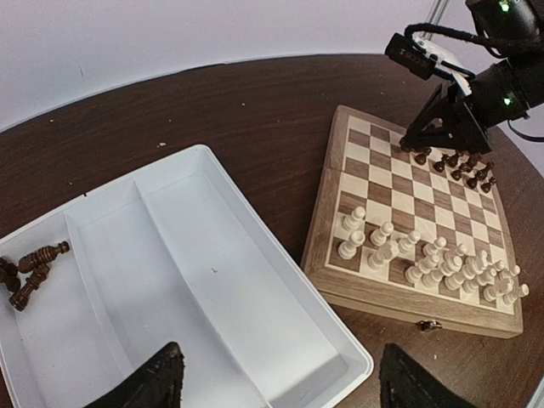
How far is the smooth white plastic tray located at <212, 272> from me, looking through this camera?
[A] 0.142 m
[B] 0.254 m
[B]
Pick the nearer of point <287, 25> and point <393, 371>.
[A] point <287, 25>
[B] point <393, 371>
[B]
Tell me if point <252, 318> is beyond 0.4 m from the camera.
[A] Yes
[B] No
[B]
